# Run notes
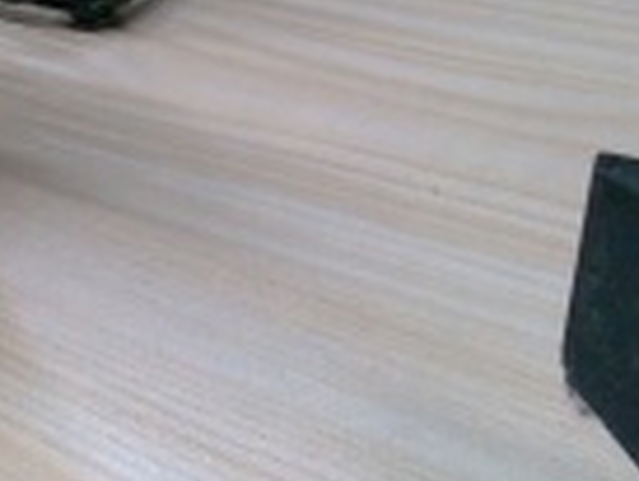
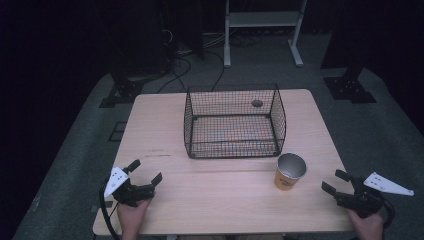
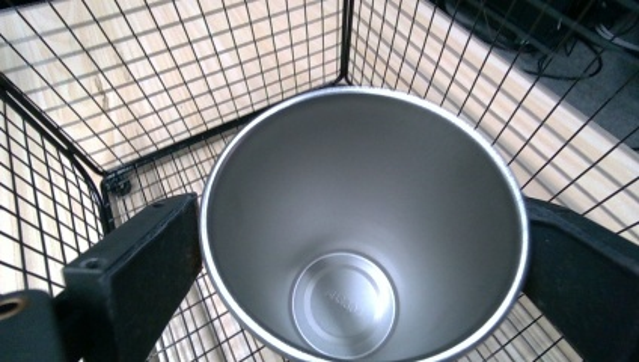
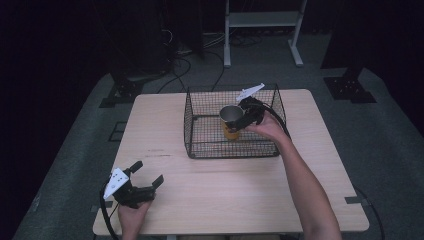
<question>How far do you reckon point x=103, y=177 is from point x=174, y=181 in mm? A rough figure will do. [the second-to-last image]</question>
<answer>48</answer>
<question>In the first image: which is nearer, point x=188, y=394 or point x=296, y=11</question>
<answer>point x=188, y=394</answer>
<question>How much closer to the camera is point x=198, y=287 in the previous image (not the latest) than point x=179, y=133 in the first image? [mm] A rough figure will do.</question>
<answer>39</answer>
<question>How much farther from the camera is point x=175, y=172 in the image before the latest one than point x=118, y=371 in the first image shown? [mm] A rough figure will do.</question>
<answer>55</answer>
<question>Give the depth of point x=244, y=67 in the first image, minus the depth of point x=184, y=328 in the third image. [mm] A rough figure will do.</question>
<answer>68</answer>
